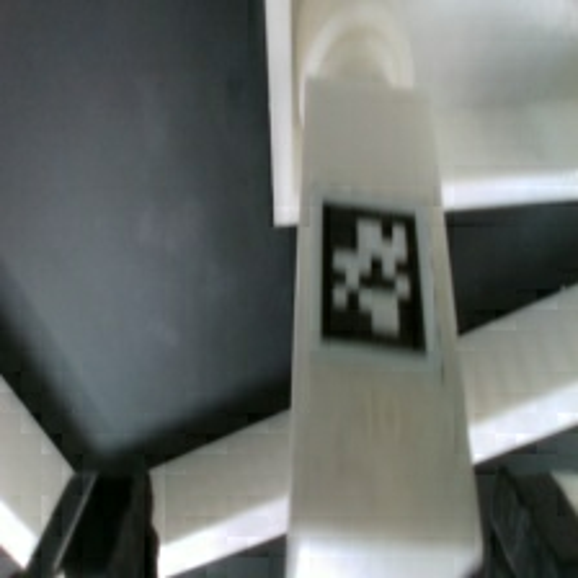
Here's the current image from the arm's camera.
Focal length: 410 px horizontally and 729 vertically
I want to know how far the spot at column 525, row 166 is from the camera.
~13.7 cm.
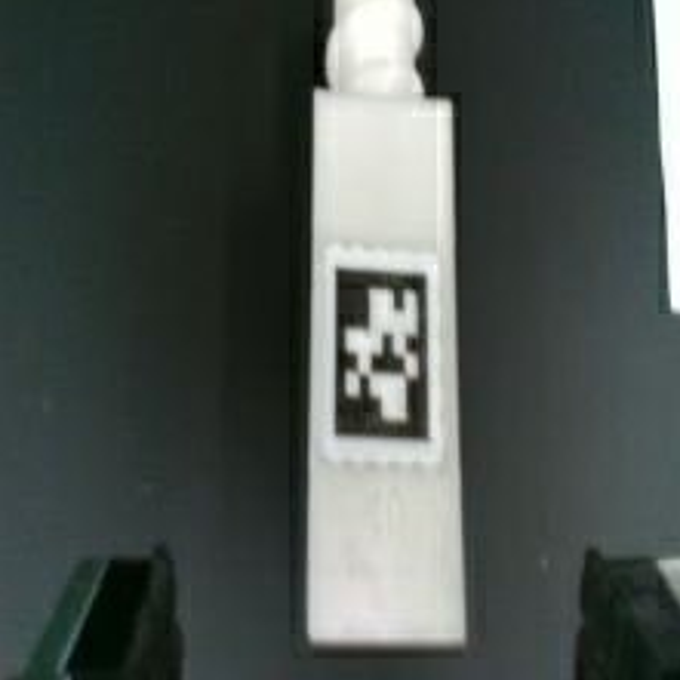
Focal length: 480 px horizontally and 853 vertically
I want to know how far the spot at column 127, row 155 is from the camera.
~13.3 cm.
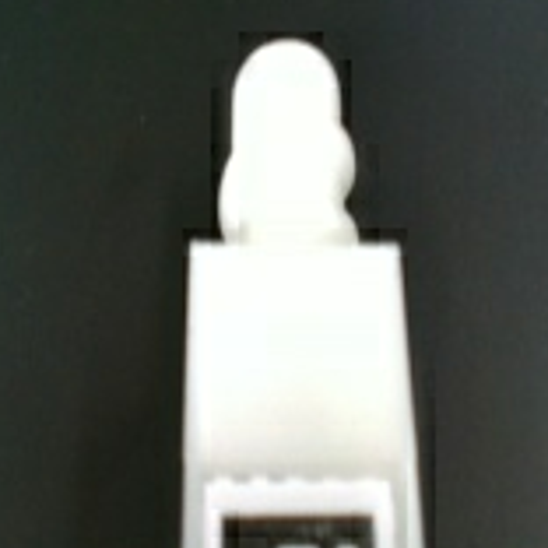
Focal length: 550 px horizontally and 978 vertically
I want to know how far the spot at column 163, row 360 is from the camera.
~10.8 cm.
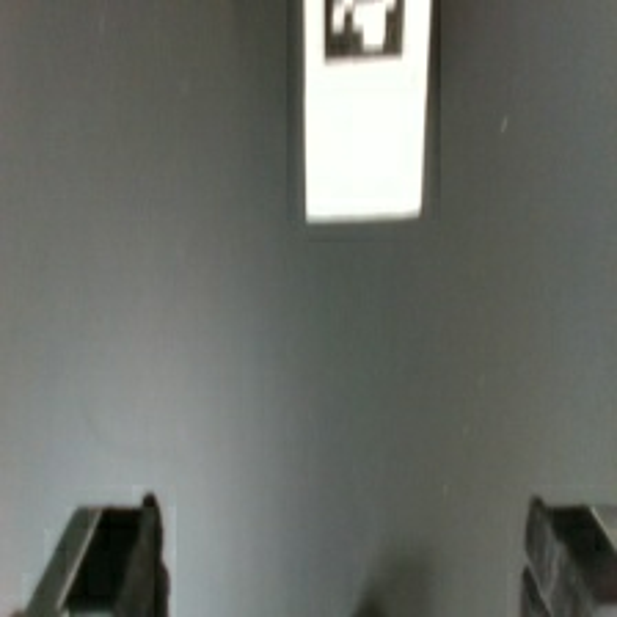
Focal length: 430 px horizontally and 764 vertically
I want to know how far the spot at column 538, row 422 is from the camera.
~16.1 cm.
